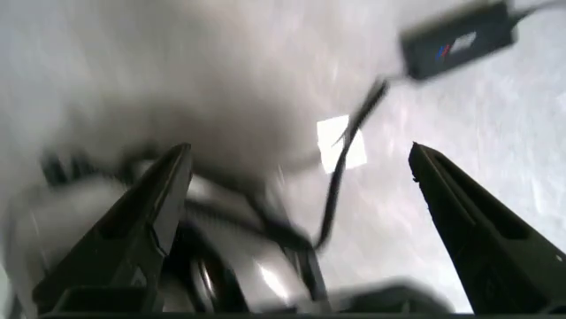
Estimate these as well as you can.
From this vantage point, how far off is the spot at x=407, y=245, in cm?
Somewhere near 74.8 cm.

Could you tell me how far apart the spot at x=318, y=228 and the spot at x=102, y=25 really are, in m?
Straight line: 0.651 m.

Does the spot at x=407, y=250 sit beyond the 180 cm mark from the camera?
no

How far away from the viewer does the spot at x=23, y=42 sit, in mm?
Approximately 582 mm.

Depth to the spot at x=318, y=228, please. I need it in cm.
Depth: 73.1 cm.

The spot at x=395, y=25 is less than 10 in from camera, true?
no

